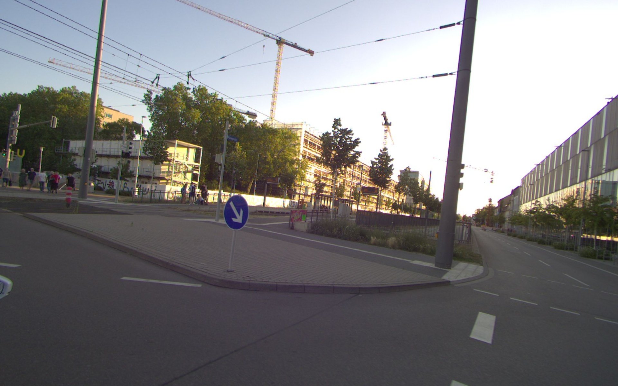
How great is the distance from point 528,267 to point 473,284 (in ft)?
26.8

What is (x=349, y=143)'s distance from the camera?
18343mm

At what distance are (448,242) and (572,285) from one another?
4489 millimetres

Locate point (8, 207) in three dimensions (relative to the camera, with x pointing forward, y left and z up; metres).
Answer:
(11.39, 10.81, -0.20)

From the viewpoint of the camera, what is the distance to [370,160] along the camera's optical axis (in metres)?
26.7

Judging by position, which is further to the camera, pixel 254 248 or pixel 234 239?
pixel 234 239

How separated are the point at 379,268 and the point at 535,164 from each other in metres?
87.4

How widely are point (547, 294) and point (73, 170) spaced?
67989 mm

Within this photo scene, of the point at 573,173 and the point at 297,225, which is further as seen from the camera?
the point at 573,173

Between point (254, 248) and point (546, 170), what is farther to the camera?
point (546, 170)

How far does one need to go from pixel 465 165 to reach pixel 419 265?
133 inches

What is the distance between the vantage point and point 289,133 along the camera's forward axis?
7029 centimetres

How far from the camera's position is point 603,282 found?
40.7 feet

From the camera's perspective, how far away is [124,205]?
67.0 feet

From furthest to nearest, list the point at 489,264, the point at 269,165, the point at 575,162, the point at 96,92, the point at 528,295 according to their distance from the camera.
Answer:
the point at 269,165
the point at 575,162
the point at 96,92
the point at 489,264
the point at 528,295

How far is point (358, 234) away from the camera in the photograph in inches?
597

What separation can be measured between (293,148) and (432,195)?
101 ft

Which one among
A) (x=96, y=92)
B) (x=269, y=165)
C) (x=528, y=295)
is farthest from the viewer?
(x=269, y=165)

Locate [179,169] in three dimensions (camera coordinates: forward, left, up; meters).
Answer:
(51.18, 21.10, 5.00)

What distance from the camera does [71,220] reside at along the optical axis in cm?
896

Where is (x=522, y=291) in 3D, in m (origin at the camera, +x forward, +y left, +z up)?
(7.88, -5.27, -2.15)

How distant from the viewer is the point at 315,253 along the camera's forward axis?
8627 millimetres

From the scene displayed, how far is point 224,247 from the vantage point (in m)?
7.76
